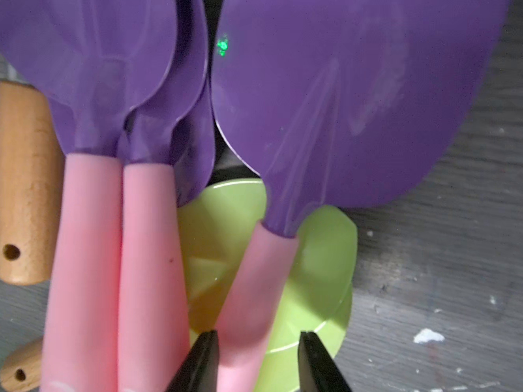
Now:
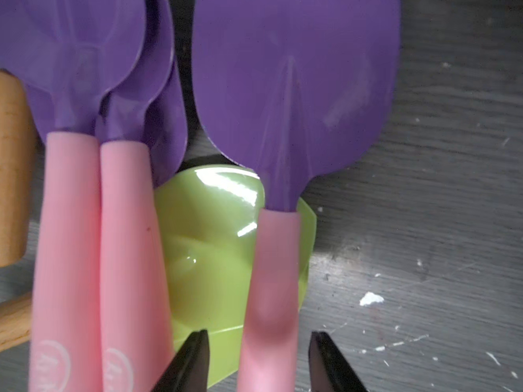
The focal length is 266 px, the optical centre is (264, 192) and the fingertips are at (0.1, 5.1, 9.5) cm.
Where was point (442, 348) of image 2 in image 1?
out of view
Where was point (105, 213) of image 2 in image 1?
[125, 241]
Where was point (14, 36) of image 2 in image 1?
[39, 51]
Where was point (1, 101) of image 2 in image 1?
[30, 118]
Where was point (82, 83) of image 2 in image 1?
[106, 99]
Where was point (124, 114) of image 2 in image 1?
[149, 132]
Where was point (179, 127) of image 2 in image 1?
[206, 140]
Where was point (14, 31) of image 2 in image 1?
[38, 45]
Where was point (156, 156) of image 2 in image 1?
[181, 172]
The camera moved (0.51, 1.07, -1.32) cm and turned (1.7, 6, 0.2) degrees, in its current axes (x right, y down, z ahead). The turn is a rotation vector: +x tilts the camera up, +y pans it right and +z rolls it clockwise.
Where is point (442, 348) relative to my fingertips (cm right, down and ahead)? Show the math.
In image 1: out of view, so can't triangulate
Estimated depth ≈ 13.0 cm
Right of the camera ≈ 8.7 cm
Down from the camera ≈ 7.1 cm
From the fingertips = (right, down, depth) - fingertips = (8.7, 7.1, 13.0) - (0.1, 5.1, 9.5) = (8.6, 2.0, 3.5) cm
Would closing now pinch that exact spot? no
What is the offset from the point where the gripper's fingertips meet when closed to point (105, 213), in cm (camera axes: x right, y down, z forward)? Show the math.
In image 1: (125, 241)
Lens distortion: small
With the camera's turn undone = (125, 241) rotated by (-1.7, -6, -0.2) degrees = (87, 253)
Parallax in y = 253 - 213 = 40 px
Pixels from centre = 253 - 192 = 61 px
Depth = (focal length × move down - pixels from centre × move ahead) / parallax = (266 × 1.07 - 61 × (-1.32)) / 40 = (284.62 - (-80.52)) / 40 = 365.14 / 40 = 9.1 cm
Right of the camera = (x - centre x) × depth / focal length = (105 - 264) × 9.1 / 266 = -5.4 cm
Down from the camera = (y - centre y) × depth / focal length = (213 - 192) × 9.1 / 266 = 0.7 cm
From the fingertips = (right, down, depth) - fingertips = (-5.4, 0.7, 9.1) - (0.1, 5.1, 9.5) = (-5.5, -4.4, -0.4) cm
Would closing now pinch that exact spot? no
